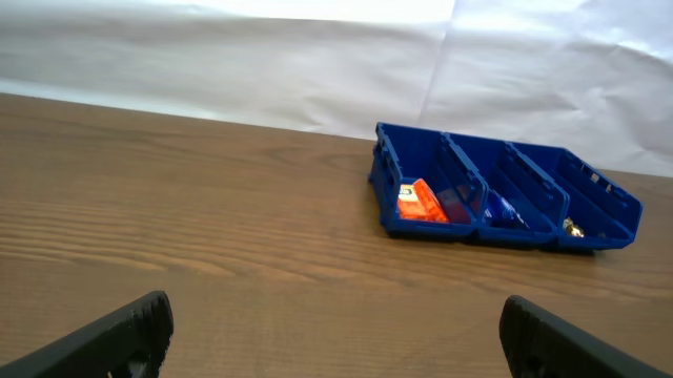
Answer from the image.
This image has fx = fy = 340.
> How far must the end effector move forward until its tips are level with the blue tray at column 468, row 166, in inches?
The blue tray at column 468, row 166 lies ahead of the gripper tips, along the gripper axis, by 12.0 inches.
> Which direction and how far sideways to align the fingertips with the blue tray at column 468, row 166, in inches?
The lateral move that lines the hand up with the blue tray at column 468, row 166 is 5.6 inches right.
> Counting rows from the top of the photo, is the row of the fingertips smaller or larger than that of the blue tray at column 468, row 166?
The row number is larger for the fingertips.
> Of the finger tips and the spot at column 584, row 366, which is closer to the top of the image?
The finger tips are closer to the top edge than the spot at column 584, row 366.
